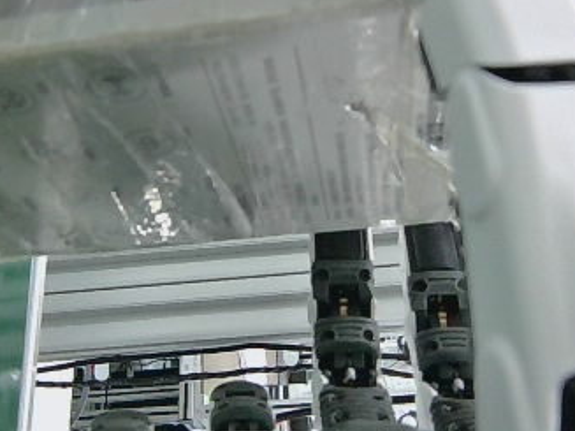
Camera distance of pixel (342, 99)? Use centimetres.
The depth is 15.9 cm.
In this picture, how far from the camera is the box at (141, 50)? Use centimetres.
14.6 cm.
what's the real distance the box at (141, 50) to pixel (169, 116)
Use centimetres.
I get 2.0 cm.
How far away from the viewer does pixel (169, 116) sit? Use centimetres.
16.3 cm or so.
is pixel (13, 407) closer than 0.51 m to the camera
Yes
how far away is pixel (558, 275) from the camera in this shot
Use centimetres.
About 7.7 cm from the camera.
